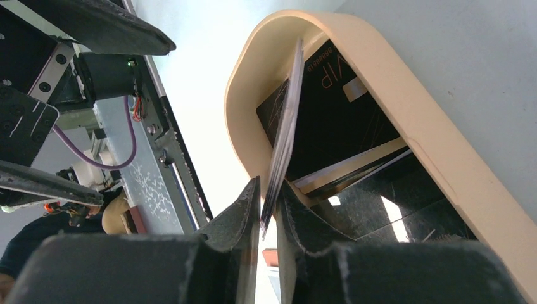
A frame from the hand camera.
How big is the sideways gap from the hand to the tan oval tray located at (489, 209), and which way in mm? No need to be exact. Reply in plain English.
Best guess: 76 millimeters to the right.
